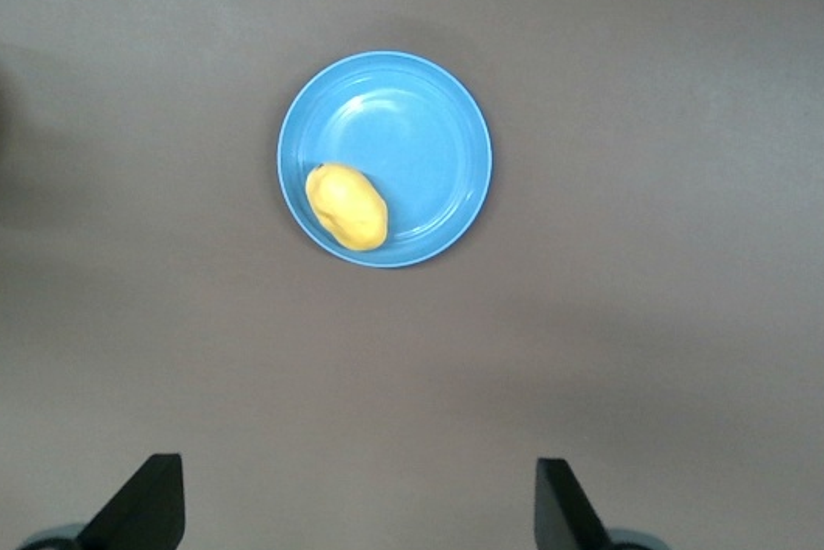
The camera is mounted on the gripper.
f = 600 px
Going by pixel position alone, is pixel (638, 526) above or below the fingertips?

below

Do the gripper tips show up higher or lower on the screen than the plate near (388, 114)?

lower

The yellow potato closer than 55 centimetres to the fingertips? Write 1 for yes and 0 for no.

1

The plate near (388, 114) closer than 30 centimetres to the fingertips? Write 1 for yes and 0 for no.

0

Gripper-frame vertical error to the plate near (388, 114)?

up 14.3 centimetres

